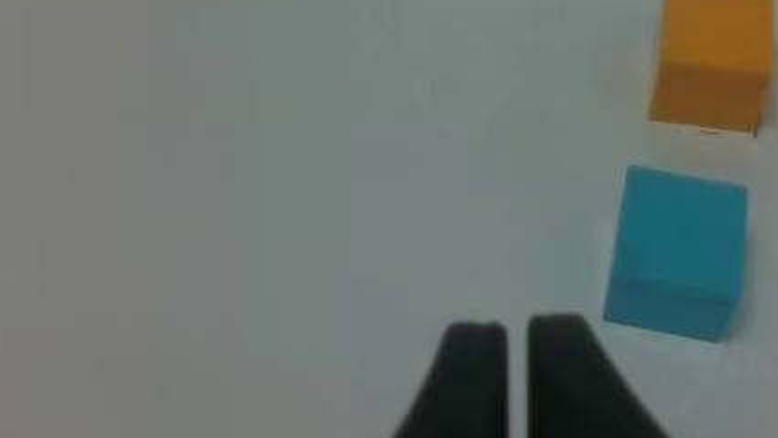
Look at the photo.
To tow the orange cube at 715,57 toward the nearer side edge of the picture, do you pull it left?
No
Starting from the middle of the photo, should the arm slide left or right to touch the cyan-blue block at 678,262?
Right
